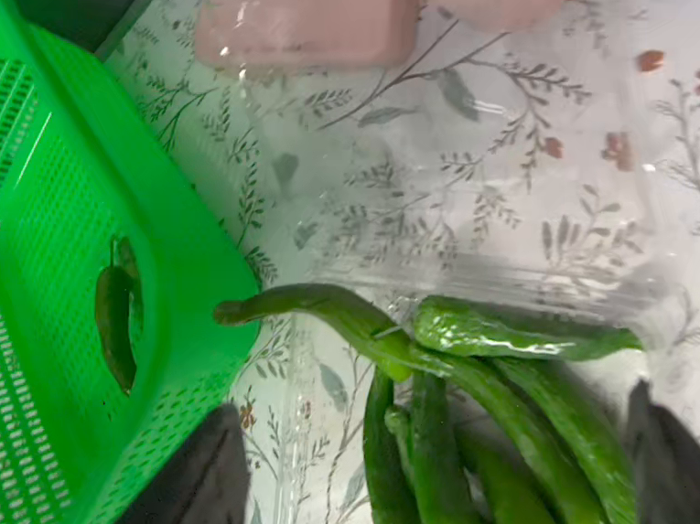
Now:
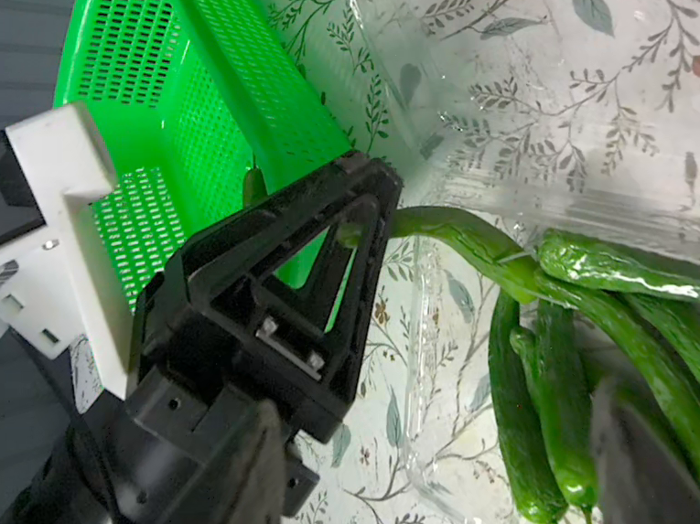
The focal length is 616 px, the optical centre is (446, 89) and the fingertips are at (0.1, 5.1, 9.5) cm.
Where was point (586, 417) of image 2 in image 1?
[462, 483]
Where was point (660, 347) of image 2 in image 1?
[525, 405]
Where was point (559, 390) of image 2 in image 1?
[434, 462]
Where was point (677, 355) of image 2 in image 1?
[541, 410]
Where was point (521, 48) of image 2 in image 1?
[396, 135]
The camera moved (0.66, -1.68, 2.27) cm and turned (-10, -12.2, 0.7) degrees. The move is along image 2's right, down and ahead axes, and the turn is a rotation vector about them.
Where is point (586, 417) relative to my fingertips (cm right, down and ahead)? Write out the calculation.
In image 1: (462, 483)
Lens distortion: small
Without the rotation = (462, 483) rotated by (10, 12.2, -0.7) degrees = (593, 353)
Parallax in y = 353 - 417 = -64 px
Pixels from centre = 353 - 89 = 264 px
Depth = (focal length · move down - pixels from centre · move ahead) / parallax = (616 · (-1.68) - 264 · 2.27) / (-64) = (-1034.88 - 599.28) / (-64) = -1634.16 / (-64) = 25.5 cm
Right of the camera ≈ 5.8 cm
Down from the camera ≈ 12.7 cm
Offset = (right, down, depth) - fingertips = (5.8, 12.7, 25.5) - (0.1, 5.1, 9.5) = (5.7, 7.6, 16.0) cm
Between the fingers? no
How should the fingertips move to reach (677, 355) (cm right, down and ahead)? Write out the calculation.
In image 1: (541, 410)
Lens distortion: small
Without the rotation = (541, 410) rotated by (10, 12.2, -0.7) degrees = (673, 295)
Parallax in y = 295 - 355 = -60 px
Pixels from centre = 295 - 89 = 206 px
Depth = (focal length · move down - pixels from centre · move ahead) / parallax = (616 · (-1.68) - 206 · 2.27) / (-60) = (-1034.88 - 467.62) / (-60) = -1502.5 / (-60) = 25.0 cm
Right of the camera ≈ 9.4 cm
Down from the camera ≈ 10.1 cm
Offset = (right, down, depth) - fingertips = (9.4, 10.1, 25.0) - (0.1, 5.1, 9.5) = (9.3, 5.0, 15.5) cm
Between the fingers? no
